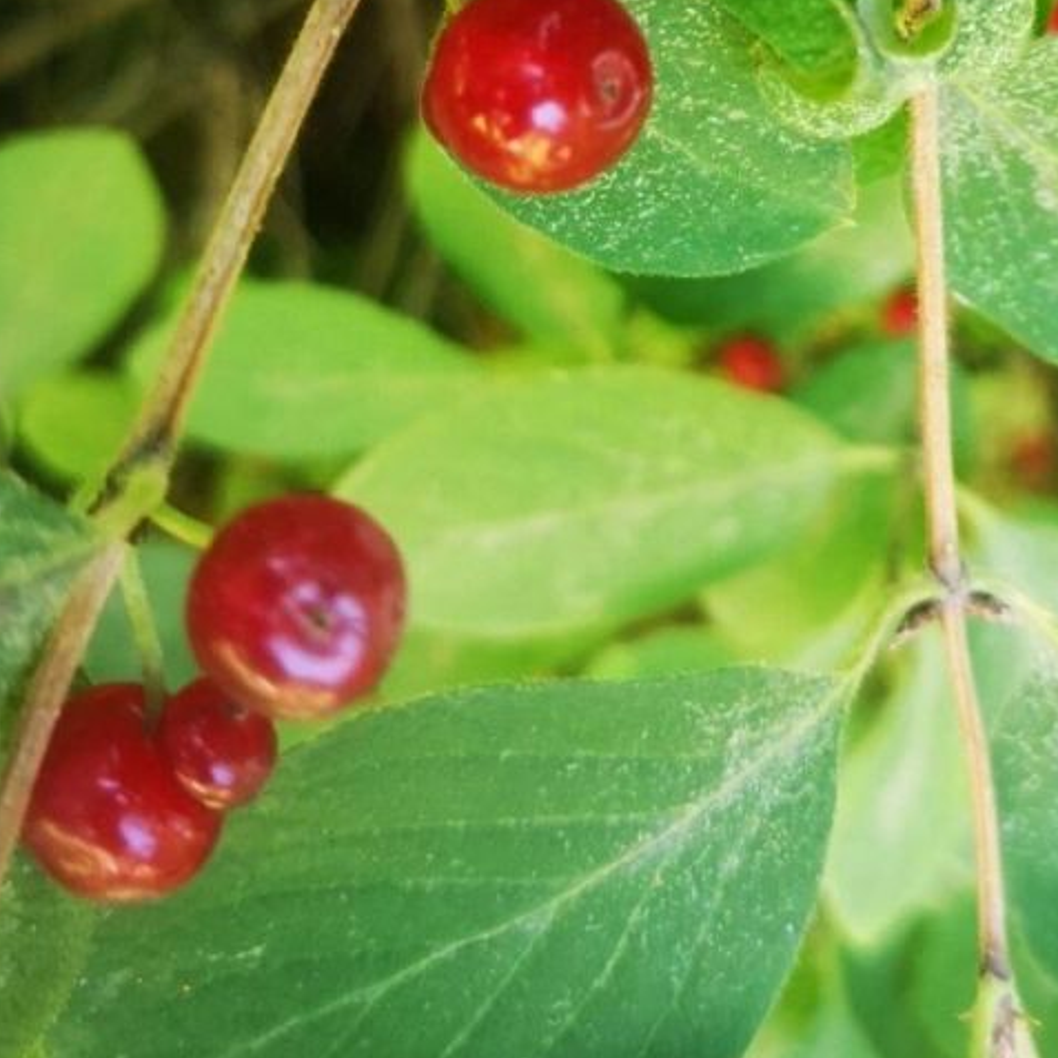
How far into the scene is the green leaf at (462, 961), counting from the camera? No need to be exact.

109 millimetres

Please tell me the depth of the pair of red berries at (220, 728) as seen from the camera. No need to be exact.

104 millimetres

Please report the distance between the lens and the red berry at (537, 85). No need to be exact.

98 millimetres

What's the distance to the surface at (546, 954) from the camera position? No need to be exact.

111 millimetres

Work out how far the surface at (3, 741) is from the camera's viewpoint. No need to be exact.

99 millimetres

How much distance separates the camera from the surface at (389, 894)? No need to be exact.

109 millimetres

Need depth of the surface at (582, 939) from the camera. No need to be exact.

111 millimetres

